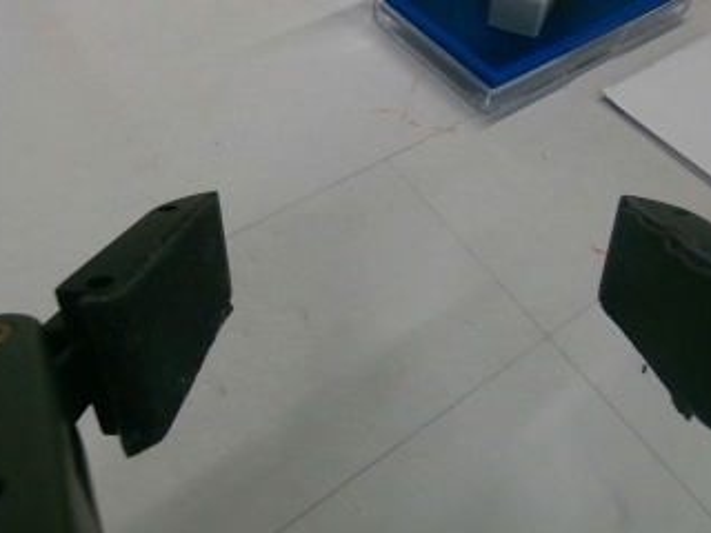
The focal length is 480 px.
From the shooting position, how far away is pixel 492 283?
0.164 metres

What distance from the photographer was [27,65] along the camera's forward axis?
0.234m

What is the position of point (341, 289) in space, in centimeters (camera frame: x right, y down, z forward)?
(-0.5, 0.8, 16.6)

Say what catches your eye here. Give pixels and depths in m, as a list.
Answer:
- tray (581, 43): 0.206 m

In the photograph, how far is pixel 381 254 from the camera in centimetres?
17.2

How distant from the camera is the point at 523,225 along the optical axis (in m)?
0.175

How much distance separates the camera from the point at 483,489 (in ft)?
0.431

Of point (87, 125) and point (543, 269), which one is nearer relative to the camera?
point (543, 269)

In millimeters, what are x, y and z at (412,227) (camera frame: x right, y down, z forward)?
(21, -14, 177)

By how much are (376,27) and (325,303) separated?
154 mm

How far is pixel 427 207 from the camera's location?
0.182m

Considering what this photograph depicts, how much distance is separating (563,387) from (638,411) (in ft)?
0.075

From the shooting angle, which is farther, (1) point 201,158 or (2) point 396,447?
(1) point 201,158

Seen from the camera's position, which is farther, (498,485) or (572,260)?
(572,260)

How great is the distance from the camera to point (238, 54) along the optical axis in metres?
0.233

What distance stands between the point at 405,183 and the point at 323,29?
10.6 centimetres

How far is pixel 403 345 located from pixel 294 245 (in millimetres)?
54

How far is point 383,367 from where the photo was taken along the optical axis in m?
0.151
